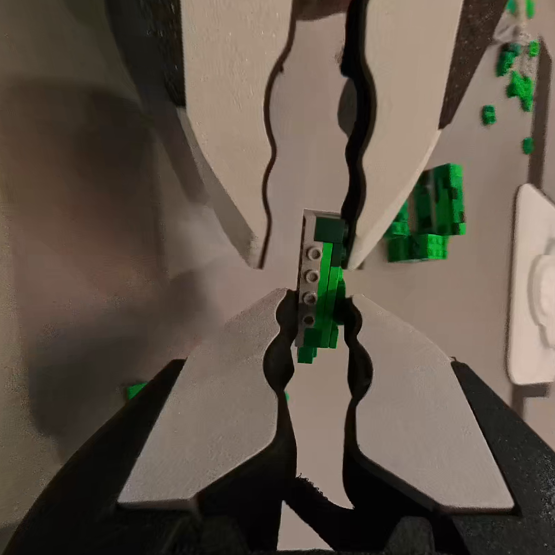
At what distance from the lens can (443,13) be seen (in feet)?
0.34

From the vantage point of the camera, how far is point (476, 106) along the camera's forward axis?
13.54 inches

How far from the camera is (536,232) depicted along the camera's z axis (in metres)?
0.42

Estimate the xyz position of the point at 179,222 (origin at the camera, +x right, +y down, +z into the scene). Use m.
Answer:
(-0.040, -0.022, 0.173)

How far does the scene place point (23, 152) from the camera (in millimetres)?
144

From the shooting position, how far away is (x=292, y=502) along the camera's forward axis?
85 millimetres

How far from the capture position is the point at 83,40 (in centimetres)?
15.9

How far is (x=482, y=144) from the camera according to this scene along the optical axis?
0.35 meters

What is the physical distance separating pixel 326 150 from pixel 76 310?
6.19 inches

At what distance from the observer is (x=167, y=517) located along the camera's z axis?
58mm

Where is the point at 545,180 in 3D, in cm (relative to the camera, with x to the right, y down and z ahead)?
(34.2, -11.8, 45.1)

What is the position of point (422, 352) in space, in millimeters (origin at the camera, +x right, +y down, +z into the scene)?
(38, 20, 91)

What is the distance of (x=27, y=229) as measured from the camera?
0.14 metres
